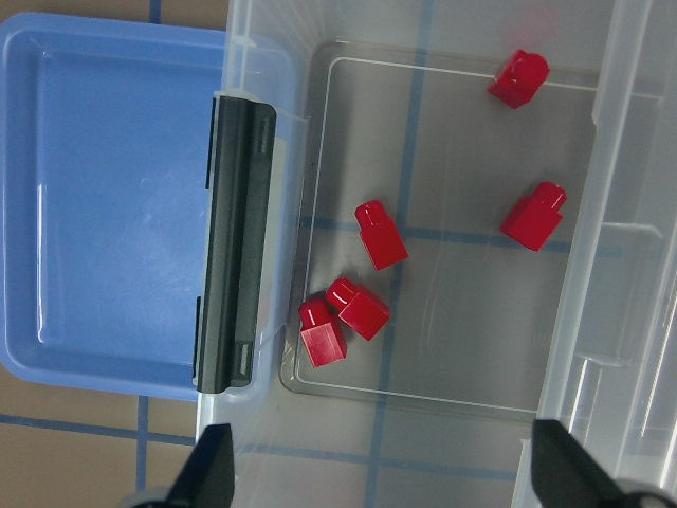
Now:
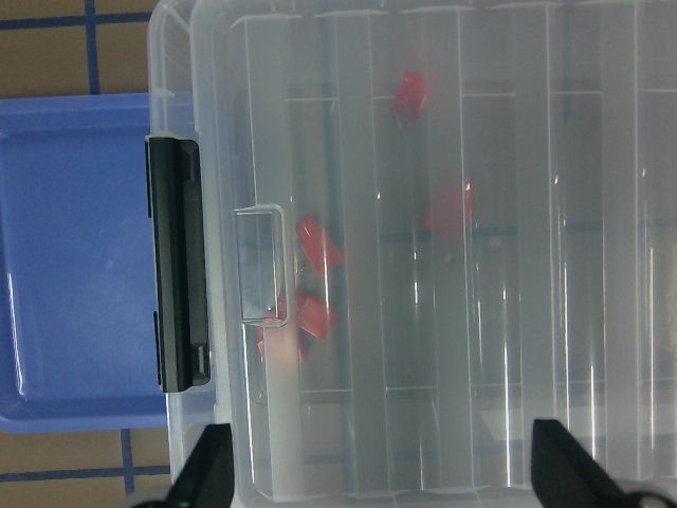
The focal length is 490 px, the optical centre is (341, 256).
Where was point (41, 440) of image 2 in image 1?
[56, 389]
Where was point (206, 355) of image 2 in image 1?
[250, 354]
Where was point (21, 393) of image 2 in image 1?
[40, 338]
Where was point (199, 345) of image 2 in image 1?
[243, 343]
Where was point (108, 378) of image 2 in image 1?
[132, 338]
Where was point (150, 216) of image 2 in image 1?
[208, 187]
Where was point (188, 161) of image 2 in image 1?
[262, 130]
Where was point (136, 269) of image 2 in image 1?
[176, 227]
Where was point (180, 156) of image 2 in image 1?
[253, 122]
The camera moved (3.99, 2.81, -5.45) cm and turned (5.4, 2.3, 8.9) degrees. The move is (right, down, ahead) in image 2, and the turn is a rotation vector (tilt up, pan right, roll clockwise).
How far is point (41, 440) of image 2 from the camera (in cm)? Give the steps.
In image 1: (56, 389)
Lens distortion: small
With the camera's turn undone = (56, 389) rotated by (-5.4, -2.3, -8.9) degrees = (48, 491)
Parallax in y = 491 - 440 = 51 px
Pixels from centre = 491 - 256 = 235 px
Depth = (focal length * move down - pixels from centre * move ahead) / parallax = (490 * 2.81 - 235 * (-5.45)) / 51 = (1376.9 - (-1280.75)) / 51 = 2657.65 / 51 = 52.1 cm
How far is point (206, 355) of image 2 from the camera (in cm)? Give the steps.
In image 1: (250, 354)
Lens distortion: small
With the camera's turn undone = (250, 354) rotated by (-5.4, -2.3, -8.9) degrees = (248, 419)
Parallax in y = 419 - 355 = 64 px
Pixels from centre = 419 - 256 = 163 px
Depth = (focal length * move down - pixels from centre * move ahead) / parallax = (490 * 2.81 - 163 * (-5.45)) / 64 = (1376.9 - (-888.35)) / 64 = 2265.25 / 64 = 35.4 cm
